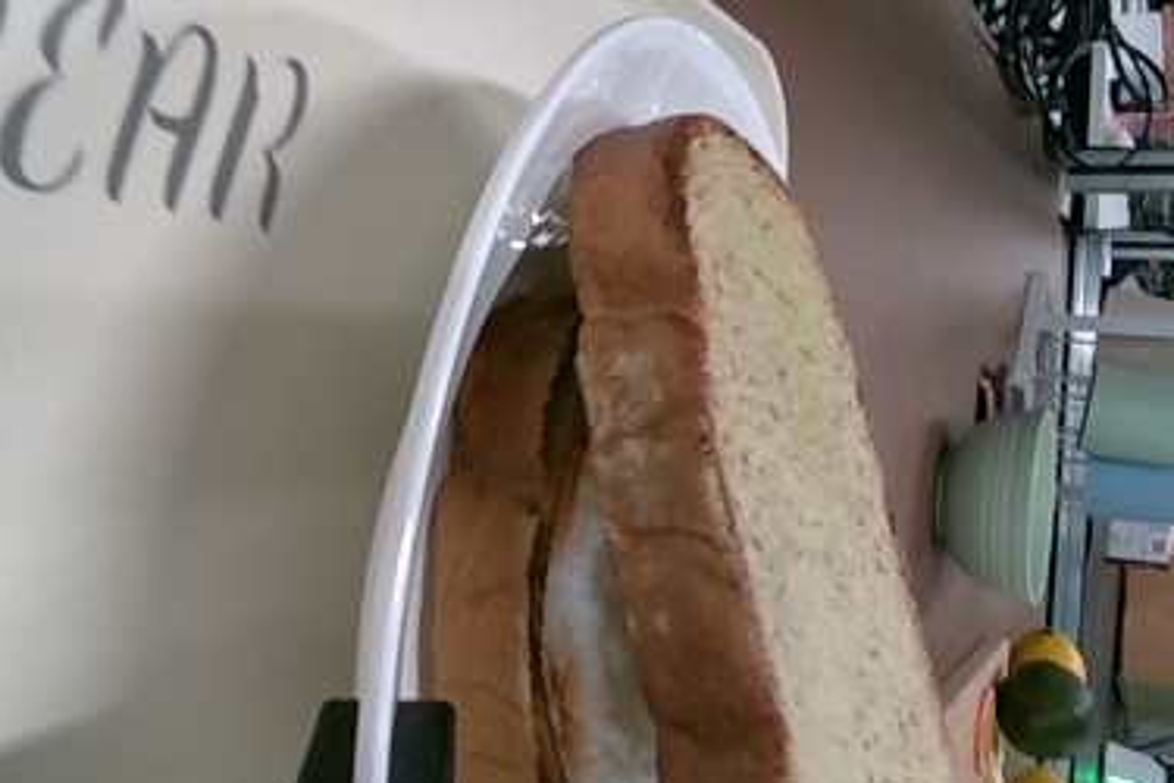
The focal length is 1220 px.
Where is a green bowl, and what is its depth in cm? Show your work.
Pixel: (1000, 471)
Edges: (989, 583), (1002, 415)
Span in pixels = √((1002 − 989)² + (583 − 415)²) = 169 px
True span ≈ 10.2 cm
Depth = focal length × true span / span in pixels = 1220 × 10.2 / 169 = 73.6 cm
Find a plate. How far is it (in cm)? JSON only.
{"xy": [646, 67], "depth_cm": 20.2}
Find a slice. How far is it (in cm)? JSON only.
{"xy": [806, 772], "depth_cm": 15.8}
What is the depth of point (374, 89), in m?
0.221
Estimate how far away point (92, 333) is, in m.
0.169
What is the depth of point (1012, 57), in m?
0.893
